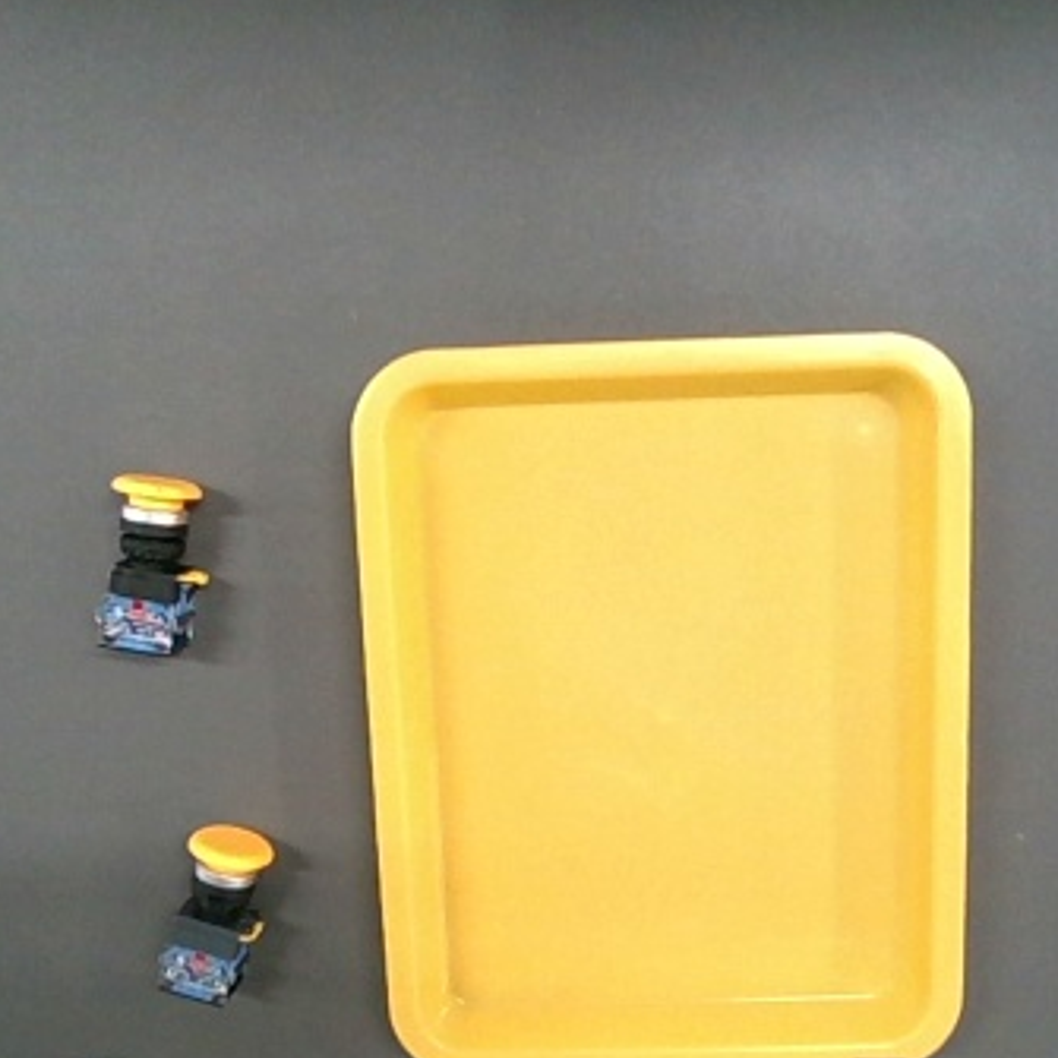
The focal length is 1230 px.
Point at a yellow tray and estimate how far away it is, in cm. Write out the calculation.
Pixel: (667, 731)
Endpoints: (371, 718), (968, 701)
Apparent span = √((968 - 371)² + (718 - 701)²) = 597 px
True span ≈ 26.4 cm
Depth = focal length × true span / apparent span = 1230 × 26.4 / 597 = 54.4 cm
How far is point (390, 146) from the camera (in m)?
0.538
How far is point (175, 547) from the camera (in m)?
0.552
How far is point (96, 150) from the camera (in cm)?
54.5
